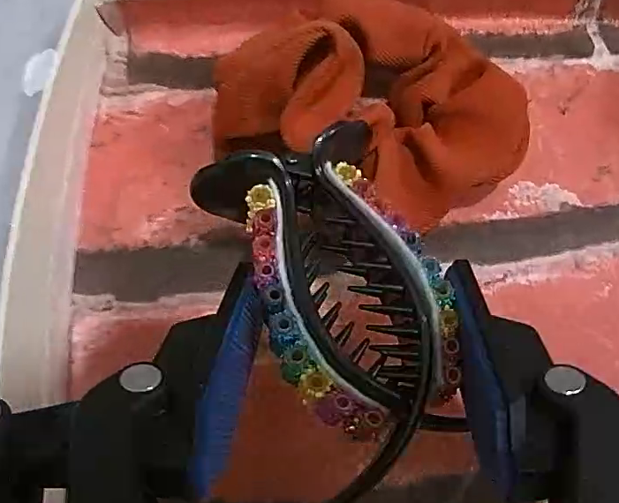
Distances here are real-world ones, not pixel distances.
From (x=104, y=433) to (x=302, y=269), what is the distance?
0.186ft

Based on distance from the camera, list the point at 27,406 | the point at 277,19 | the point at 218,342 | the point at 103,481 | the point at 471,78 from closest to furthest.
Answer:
the point at 103,481 → the point at 218,342 → the point at 27,406 → the point at 471,78 → the point at 277,19

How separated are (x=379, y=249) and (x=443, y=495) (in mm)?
75

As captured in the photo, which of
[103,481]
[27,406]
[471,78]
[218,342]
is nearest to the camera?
[103,481]

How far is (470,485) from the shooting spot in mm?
137

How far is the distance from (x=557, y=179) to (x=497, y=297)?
50mm

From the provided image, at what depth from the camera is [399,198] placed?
15.3 centimetres

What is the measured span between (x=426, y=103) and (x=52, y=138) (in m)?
0.117

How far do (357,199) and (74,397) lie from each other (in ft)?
0.339

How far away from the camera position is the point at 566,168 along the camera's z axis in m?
0.174

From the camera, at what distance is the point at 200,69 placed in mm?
195

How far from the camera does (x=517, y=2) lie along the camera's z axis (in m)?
0.194

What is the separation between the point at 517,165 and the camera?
151 mm

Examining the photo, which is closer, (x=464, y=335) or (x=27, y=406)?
(x=464, y=335)

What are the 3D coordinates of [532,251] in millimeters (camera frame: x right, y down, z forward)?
(70, 2, 164)

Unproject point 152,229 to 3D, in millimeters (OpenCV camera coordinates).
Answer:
(-50, -6, 170)

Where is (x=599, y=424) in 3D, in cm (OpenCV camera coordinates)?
(3.9, 2.6, 6.6)

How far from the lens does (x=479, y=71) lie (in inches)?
5.96

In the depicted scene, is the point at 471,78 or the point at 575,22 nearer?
the point at 471,78

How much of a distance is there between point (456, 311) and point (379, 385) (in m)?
0.021

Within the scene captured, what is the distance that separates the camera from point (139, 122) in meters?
0.187

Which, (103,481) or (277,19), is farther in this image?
(277,19)

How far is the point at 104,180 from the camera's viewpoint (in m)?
0.178
